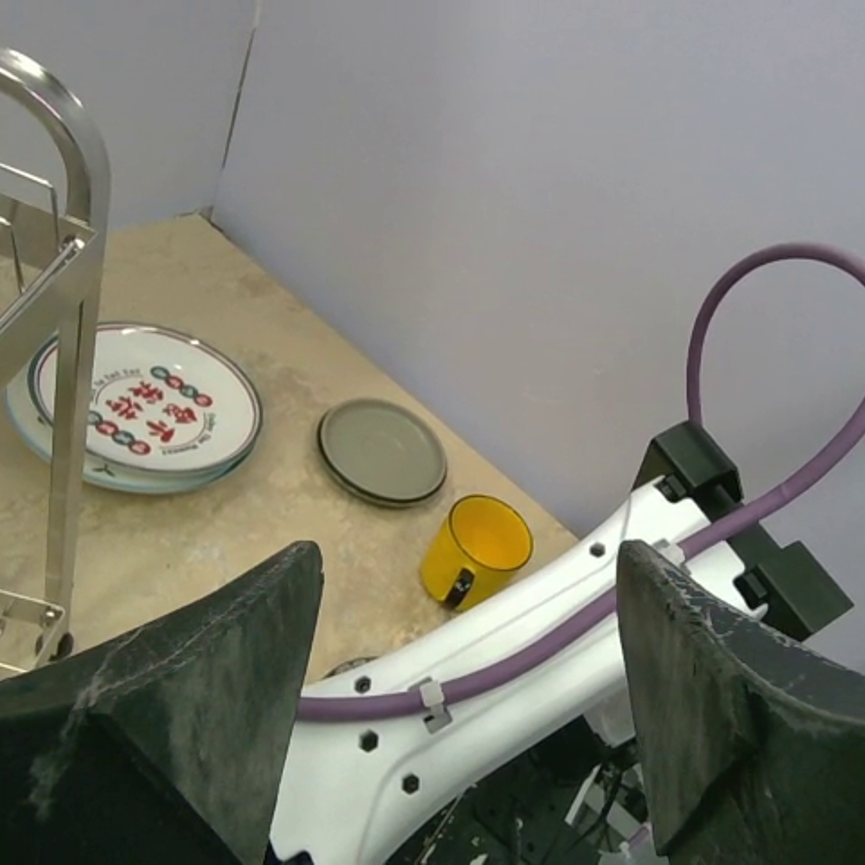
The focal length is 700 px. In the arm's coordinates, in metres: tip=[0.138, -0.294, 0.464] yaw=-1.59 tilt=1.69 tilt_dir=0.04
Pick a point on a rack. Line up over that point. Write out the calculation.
Rack: pixel (49, 244)
Going straight down, the gripper lands at: (320, 771)
Gap right in the image ≈ -0.158 m
Gap up in the image ≈ 0.175 m
Image right, in the arm's axes = (cos(yaw), sin(yaw)) = (cos(-1.59), sin(-1.59)) = (-0.019, -1.000)
Image up, in the arm's axes = (-sin(yaw), cos(yaw)) = (1.000, -0.019)
Move = gap right · image right + gap up · image up = -0.158 · (-0.019, -1.000) + 0.175 · (1.000, -0.019) = (0.178, 0.155) m
Target = tip + move = (0.138, -0.294) + (0.178, 0.155) = (0.316, -0.139) m
Distance to move = √(0.178² + 0.155²) = 0.236 m
Lined up before the move (within 0.02 m)? 0.236 ≥ 0.02, so no
